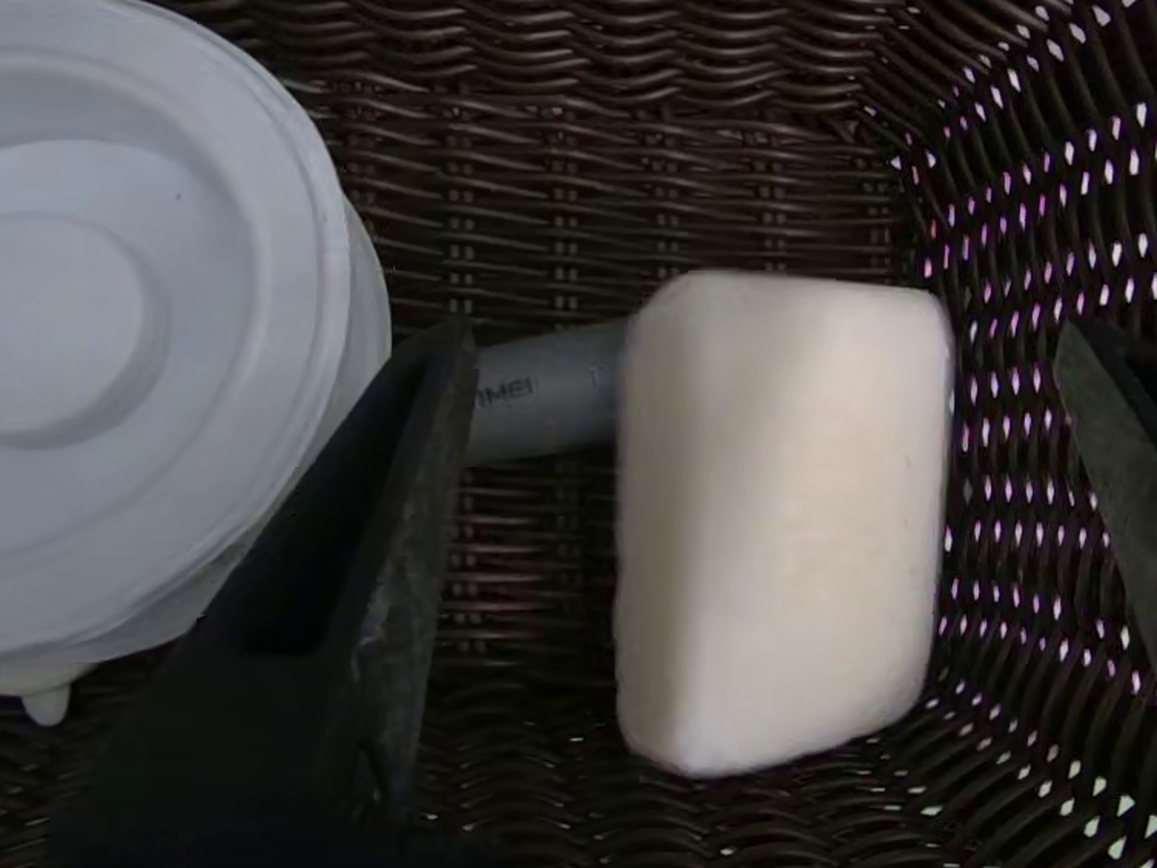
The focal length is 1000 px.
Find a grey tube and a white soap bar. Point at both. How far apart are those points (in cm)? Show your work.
Grey tube: pixel (544, 387), depth ~ 19.7 cm
White soap bar: pixel (782, 518), depth ~ 17.0 cm
Difference across the image ~ 4.9 cm
Depth difference = 19.7 - 17.0 = 2.7 cm
Total distance = sqrt(difference across the image**2 + depth difference**2) = sqrt(4.9**2 + 2.7**2) = 5.6 cm
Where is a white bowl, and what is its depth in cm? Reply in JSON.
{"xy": [11, 321], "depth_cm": 16.3}
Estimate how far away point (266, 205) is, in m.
0.162
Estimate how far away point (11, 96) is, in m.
0.161
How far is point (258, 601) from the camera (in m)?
0.080
